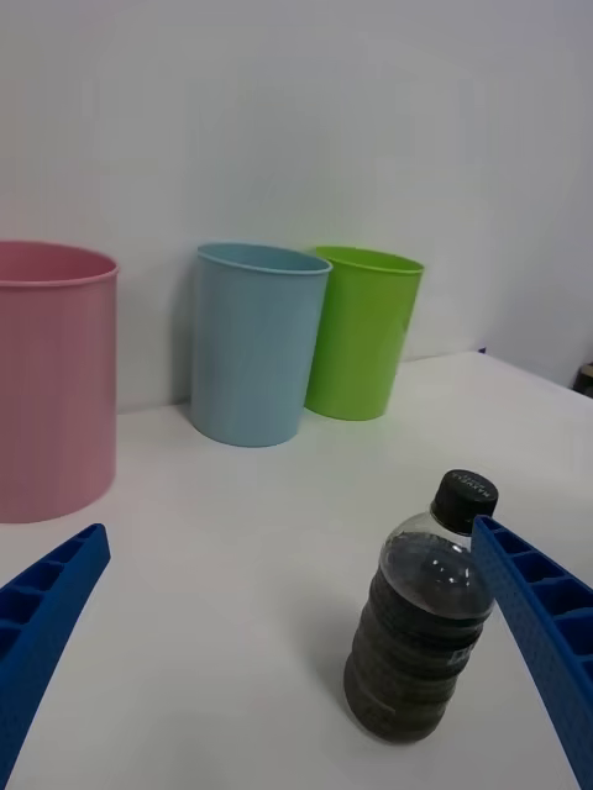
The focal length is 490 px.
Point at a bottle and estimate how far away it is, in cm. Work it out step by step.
Location: (419, 617)
Opposite edges: (370, 588), (483, 623)
Apparent size = √((483 − 370)² + (623 − 588)²) = 118 px
Physical size ≈ 6.5 cm
Distance = focal length × physical size ÷ apparent size = 490 × 6.5 ÷ 118 = 27.0 cm
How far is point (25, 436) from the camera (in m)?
0.397
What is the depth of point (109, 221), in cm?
53.0
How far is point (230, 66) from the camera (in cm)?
53.1
